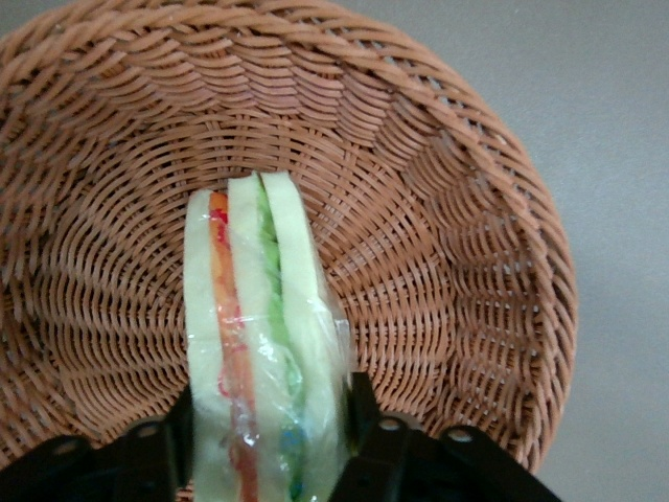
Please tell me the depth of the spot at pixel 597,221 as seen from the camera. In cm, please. Close to 21.8cm.
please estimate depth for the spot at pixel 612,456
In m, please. Somewhere near 0.256m.
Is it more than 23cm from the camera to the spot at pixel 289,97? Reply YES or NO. NO.
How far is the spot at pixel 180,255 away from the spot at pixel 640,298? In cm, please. About 25.3cm, straight-line.
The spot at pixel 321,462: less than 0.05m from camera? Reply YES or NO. NO.
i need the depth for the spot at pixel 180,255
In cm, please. That's 20.0cm.
